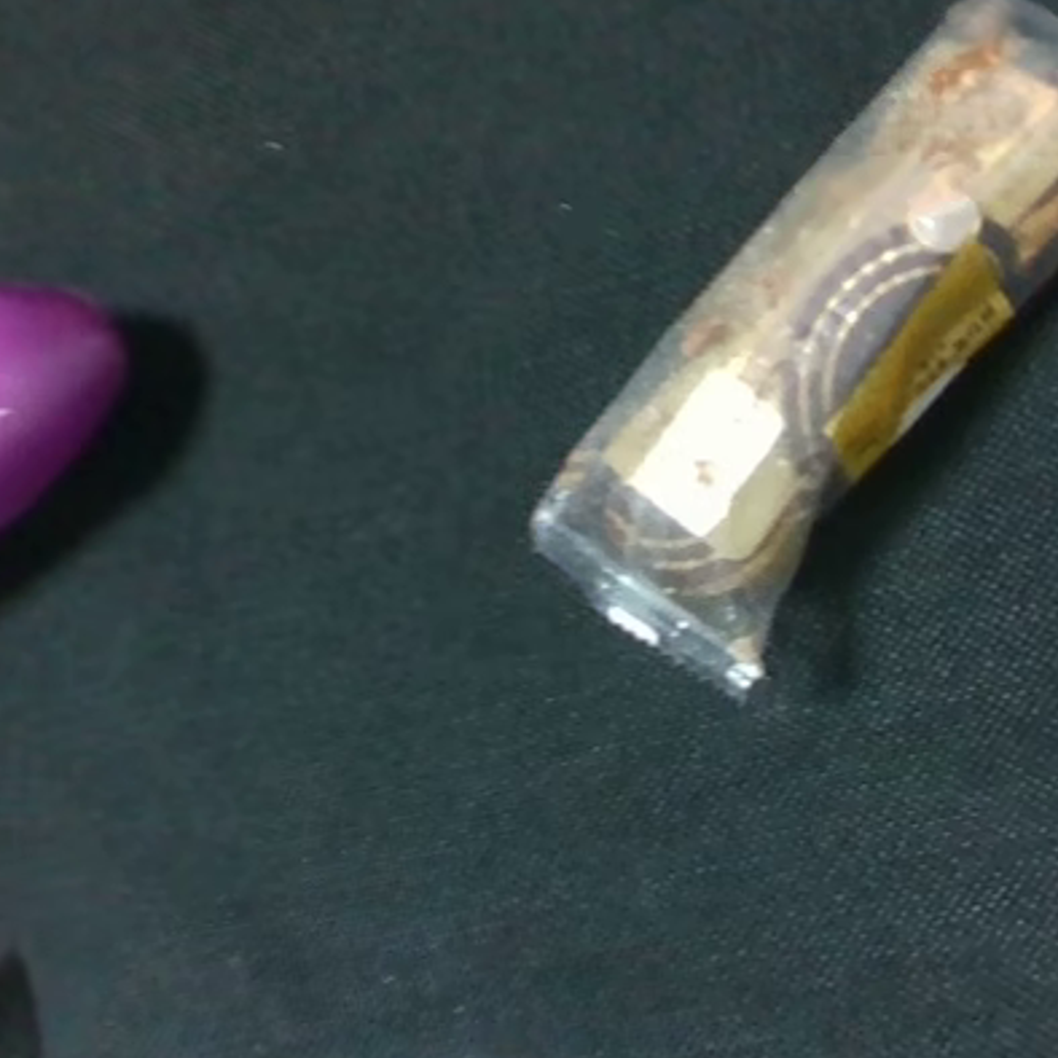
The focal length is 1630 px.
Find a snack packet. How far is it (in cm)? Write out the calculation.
Position in the image: (868, 334)
Endpoints: (754, 234), (943, 388)
Span in the image = sqrt((943 - 754)^2 + (388 - 234)^2) = 244 px
Actual span: about 4.4 cm
Depth = focal length * actual span / span in the image = 1630 * 4.4 / 244 = 29.4 cm
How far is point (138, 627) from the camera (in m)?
0.335
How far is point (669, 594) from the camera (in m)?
0.291
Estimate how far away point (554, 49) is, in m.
0.327
